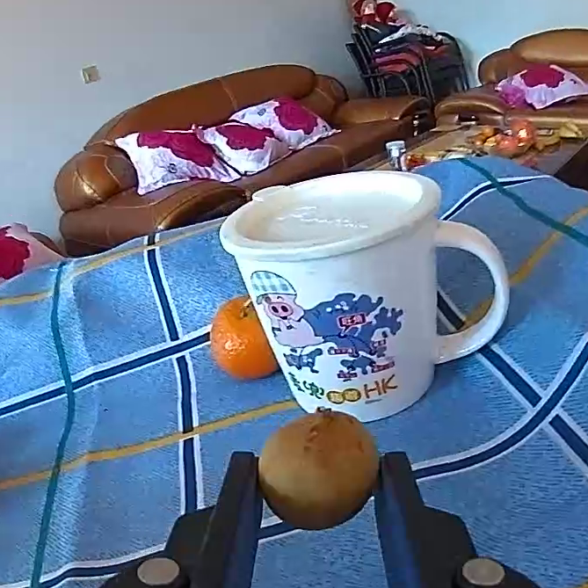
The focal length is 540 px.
After a horizontal flip of the picture, would the lone orange @ <241, 340> sit further to the right or left than the white cartoon mug?
a: right
b: left
a

If the lone orange @ <241, 340> were nudged slightly to the right from the camera's view, would the lone orange @ <241, 340> and the white cartoon mug end up further apart or closer together?
a: further apart
b: closer together
b

If a photographer sorted just the lone orange @ <241, 340> and the small round brownish fruit @ <319, 470> into near and far layers, would the small round brownish fruit @ <319, 470> go in the background or the foreground?
a: the foreground
b: the background
a

